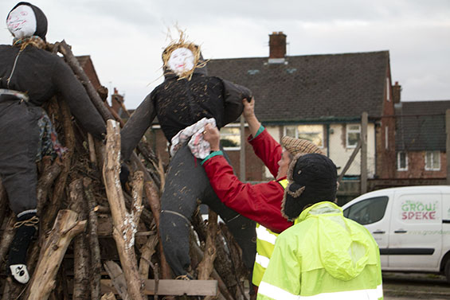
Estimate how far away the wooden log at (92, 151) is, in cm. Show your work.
Edge pixels: (89, 134), (94, 165)
Real span ≈ 24.3 cm
Span in pixels = √((94 - 89)² + (165 - 134)²) = 31 px
Focal length ≈ 580 px
Distance = focal length · real span / span in pixels = 580 · 24.3 / 31 = 454.6 cm
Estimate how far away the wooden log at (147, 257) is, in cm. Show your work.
Edge pixels: (154, 234), (141, 279)
Real span ≈ 31.6 cm
Span in pixels = √((154 - 141)² + (279 - 234)²) = 47 px
Distance = focal length · real span / span in pixels = 580 · 31.6 / 47 = 390.0 cm
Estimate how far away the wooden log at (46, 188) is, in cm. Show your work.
Edge pixels: (59, 162), (37, 210)
Real span ≈ 36.7 cm
Span in pixels = √((59 - 37)² + (210 - 162)²) = 53 px
Distance = focal length · real span / span in pixels = 580 · 36.7 / 53 = 401.6 cm
